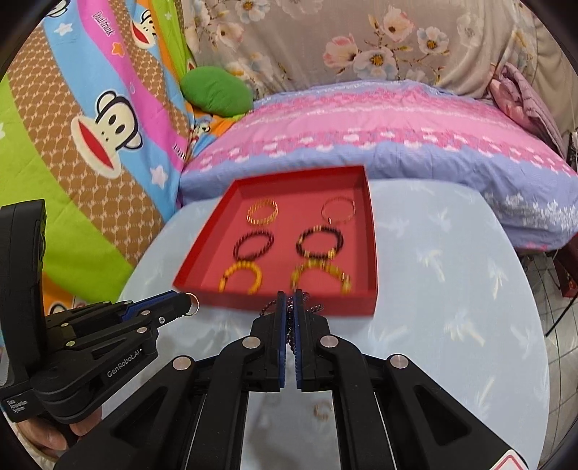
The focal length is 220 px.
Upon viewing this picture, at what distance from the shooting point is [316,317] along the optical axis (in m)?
0.097

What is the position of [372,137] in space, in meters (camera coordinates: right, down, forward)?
(0.182, -0.233, 0.432)

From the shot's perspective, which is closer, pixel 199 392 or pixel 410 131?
pixel 199 392

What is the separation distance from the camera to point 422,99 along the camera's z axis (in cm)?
64.1

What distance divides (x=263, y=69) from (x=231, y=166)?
0.801 m

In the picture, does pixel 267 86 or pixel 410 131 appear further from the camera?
pixel 267 86

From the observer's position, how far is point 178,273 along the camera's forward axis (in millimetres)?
265

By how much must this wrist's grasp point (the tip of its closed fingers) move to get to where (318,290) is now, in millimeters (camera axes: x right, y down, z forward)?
(32, 18, 126)

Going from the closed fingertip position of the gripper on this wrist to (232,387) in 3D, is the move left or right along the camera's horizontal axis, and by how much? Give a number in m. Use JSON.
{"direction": "left", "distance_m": 0.018}

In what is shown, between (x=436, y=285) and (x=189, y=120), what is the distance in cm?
86.5

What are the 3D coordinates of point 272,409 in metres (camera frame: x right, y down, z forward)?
(-0.017, 0.160, 0.172)

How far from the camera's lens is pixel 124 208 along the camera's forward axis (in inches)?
14.62

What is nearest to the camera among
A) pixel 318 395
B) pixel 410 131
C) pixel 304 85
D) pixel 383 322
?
pixel 318 395

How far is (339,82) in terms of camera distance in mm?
888

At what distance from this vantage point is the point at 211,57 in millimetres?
763

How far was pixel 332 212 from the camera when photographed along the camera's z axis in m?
0.344

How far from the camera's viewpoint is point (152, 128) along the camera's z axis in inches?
18.04

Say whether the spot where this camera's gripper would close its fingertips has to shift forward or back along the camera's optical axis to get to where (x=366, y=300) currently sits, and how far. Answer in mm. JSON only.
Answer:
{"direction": "forward", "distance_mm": 60}

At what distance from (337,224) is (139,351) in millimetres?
291

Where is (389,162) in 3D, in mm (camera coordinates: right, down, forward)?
(191, -154, 380)

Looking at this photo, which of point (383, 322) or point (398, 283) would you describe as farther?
point (398, 283)

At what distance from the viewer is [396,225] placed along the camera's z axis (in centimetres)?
29.1

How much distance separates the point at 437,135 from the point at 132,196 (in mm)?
710

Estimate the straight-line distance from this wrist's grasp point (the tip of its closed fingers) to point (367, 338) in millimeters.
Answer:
121

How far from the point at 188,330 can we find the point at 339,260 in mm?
218

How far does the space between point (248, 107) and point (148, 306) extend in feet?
3.209

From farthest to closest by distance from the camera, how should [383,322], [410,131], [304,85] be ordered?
1. [304,85]
2. [410,131]
3. [383,322]
